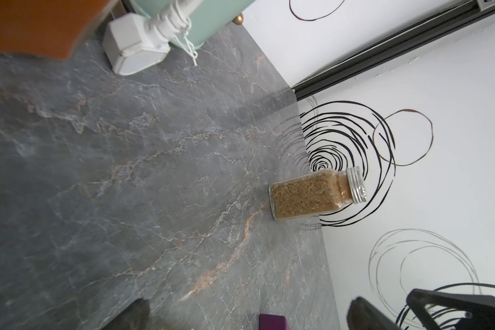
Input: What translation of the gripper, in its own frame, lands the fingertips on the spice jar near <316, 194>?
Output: Right by 8.5 cm, then down by 3.4 cm, then forward by 16.2 cm
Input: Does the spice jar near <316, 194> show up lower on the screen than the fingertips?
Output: No
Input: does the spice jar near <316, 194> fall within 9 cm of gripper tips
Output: No
